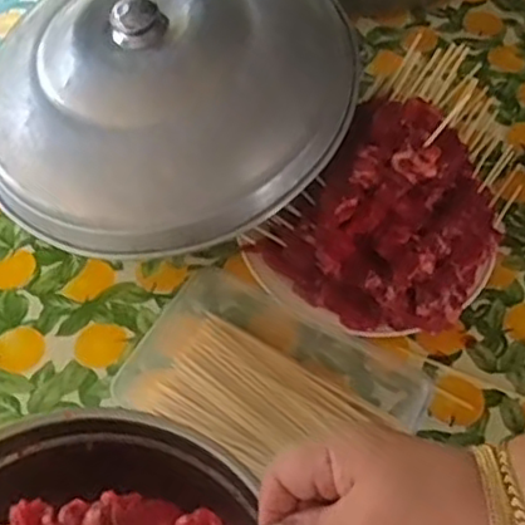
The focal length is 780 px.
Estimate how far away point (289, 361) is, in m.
0.656
